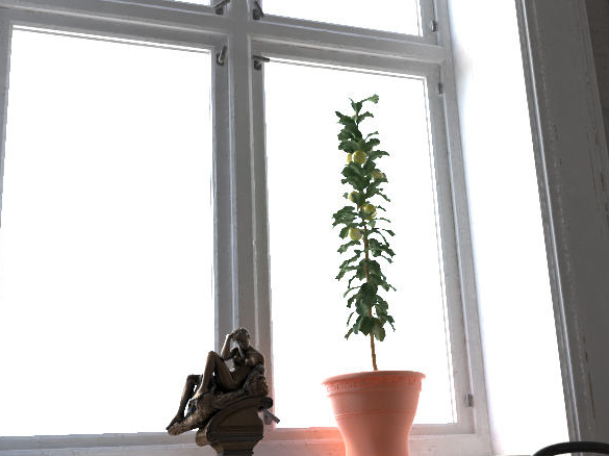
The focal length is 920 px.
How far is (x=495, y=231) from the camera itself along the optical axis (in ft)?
8.23

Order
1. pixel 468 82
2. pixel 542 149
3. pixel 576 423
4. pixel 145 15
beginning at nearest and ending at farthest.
1. pixel 576 423
2. pixel 542 149
3. pixel 145 15
4. pixel 468 82

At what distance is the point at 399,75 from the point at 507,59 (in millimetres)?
394

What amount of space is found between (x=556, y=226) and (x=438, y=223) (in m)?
0.46

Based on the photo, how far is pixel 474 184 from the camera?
2.63 m

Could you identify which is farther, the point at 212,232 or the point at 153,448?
the point at 212,232

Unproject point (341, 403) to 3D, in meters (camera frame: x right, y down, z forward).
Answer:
(0.09, 0.42, 2.22)

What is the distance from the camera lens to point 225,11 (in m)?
2.62

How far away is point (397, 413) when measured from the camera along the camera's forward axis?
220 cm

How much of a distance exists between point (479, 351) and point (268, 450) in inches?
26.2

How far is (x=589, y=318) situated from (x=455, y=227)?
0.55 metres

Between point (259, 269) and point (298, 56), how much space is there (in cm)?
65

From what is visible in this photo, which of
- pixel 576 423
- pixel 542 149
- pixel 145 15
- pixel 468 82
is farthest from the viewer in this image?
pixel 468 82

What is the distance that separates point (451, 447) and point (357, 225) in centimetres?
64

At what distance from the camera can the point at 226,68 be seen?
2574mm

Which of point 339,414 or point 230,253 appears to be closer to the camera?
point 339,414

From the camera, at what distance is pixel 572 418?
2.16 meters

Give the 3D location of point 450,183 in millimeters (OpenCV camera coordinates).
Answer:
(431, -131, 2703)

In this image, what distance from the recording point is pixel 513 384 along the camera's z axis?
7.81 ft

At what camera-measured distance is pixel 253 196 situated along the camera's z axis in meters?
2.47

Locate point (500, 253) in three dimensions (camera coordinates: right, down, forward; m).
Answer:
(0.53, 0.07, 2.48)

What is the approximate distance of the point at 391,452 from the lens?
2189 millimetres

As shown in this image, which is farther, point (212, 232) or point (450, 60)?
point (450, 60)
